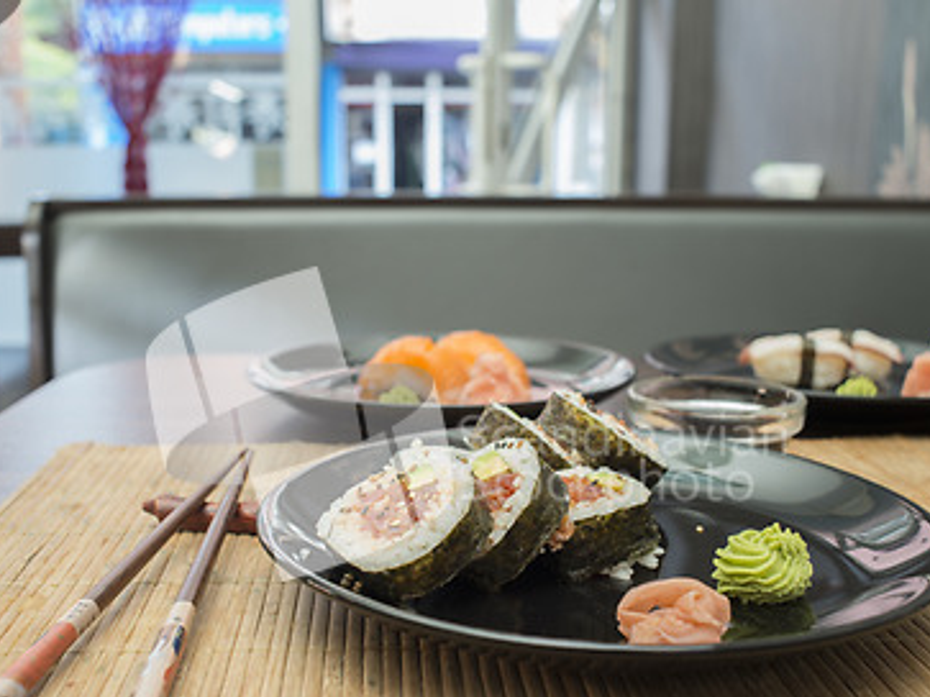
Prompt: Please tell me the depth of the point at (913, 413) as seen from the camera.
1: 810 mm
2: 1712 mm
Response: 1

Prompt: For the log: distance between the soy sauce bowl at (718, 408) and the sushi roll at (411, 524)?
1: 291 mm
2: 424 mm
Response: 1

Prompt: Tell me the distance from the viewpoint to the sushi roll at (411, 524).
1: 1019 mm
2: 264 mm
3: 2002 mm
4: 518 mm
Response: 4

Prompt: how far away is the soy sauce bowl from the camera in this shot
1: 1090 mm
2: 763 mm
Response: 2

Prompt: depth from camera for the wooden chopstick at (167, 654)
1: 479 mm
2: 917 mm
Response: 1

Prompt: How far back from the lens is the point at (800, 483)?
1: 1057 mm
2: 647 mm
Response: 2

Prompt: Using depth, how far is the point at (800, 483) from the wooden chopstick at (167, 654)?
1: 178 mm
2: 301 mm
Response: 2

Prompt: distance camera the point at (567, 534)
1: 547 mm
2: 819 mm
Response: 1

